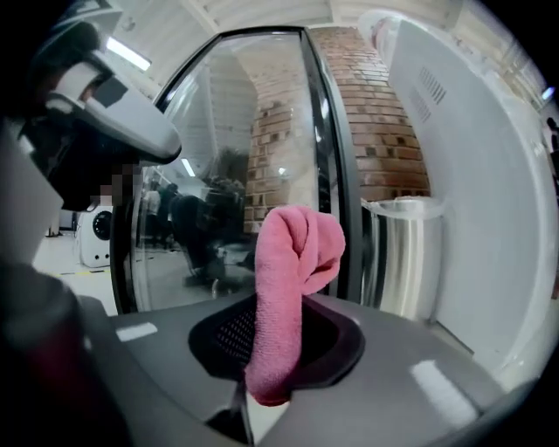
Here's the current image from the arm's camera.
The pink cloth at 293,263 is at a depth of 8.8 centimetres.
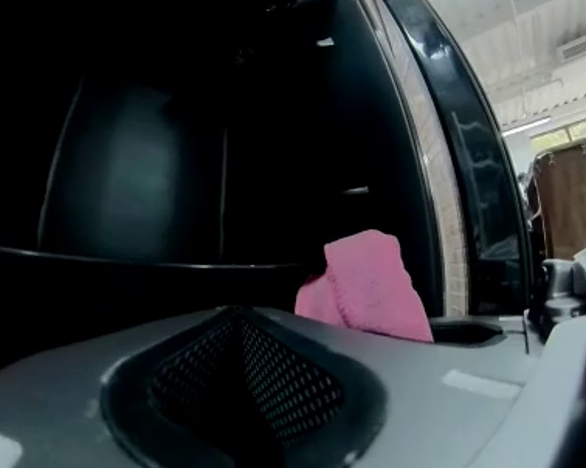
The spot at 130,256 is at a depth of 28.4 centimetres.
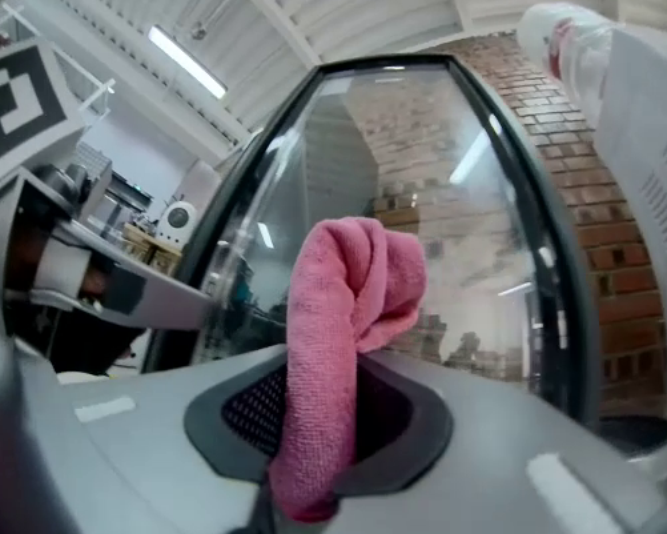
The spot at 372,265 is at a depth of 9.8 centimetres.
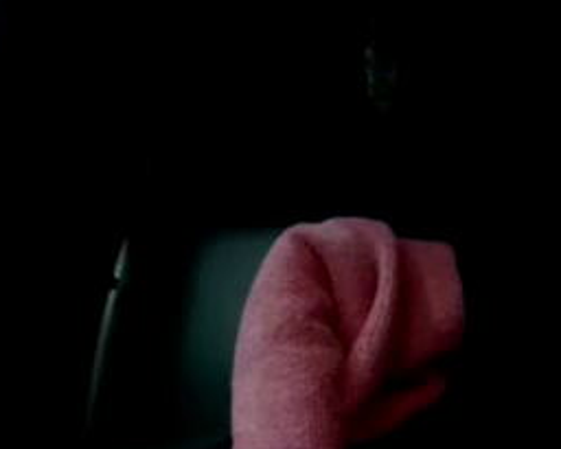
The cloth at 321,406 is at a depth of 6.8 centimetres.
